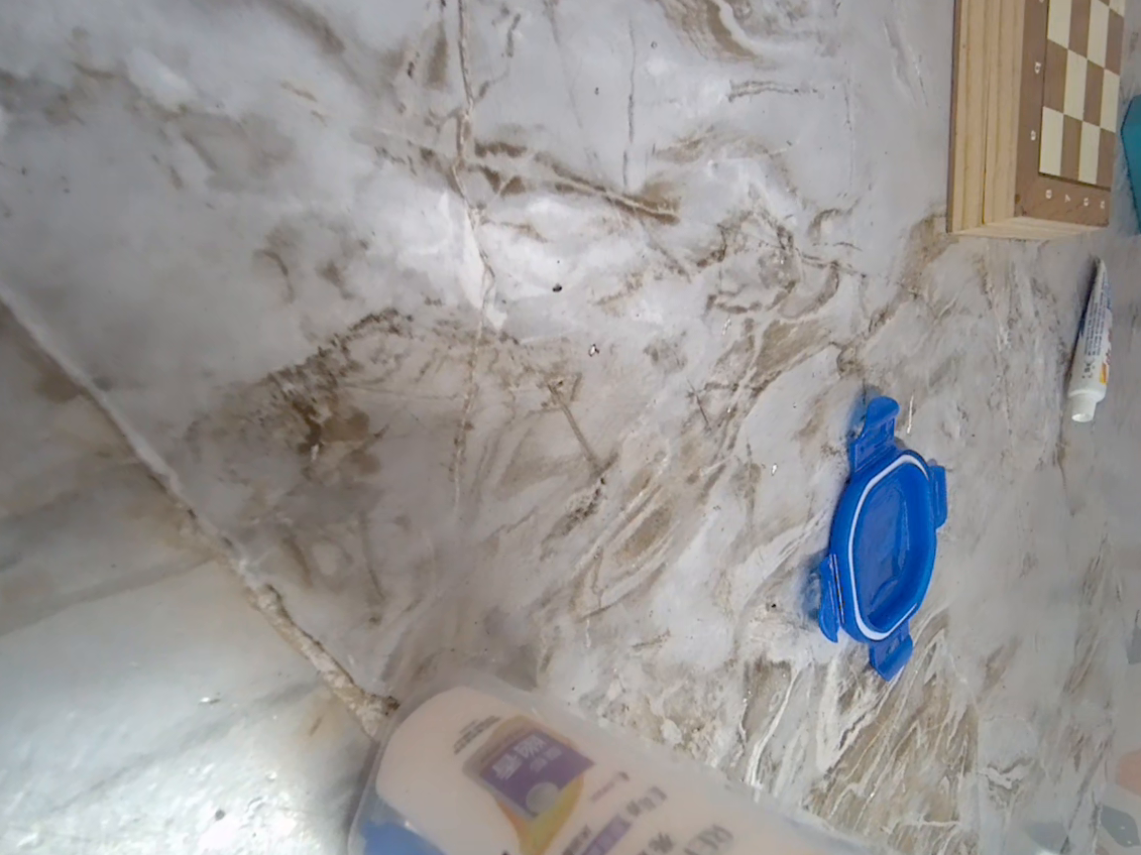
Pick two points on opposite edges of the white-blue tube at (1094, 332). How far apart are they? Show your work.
Actual size ≈ 10.1 cm
Edges: (1082, 422), (1105, 263)
Size in the image = √((1105 - 1082)² + (422 - 263)²) = 161 px
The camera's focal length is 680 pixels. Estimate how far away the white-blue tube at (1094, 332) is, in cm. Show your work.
Depth = focal length × actual size / size in the image = 680 × 10.1 / 161 = 42.7 cm
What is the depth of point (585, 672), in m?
0.220
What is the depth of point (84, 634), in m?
0.137
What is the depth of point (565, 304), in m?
0.199
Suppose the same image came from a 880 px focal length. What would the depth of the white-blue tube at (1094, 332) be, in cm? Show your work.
Depth = focal length × actual size / size in the image = 880 × 10.1 / 161 = 55.2 cm
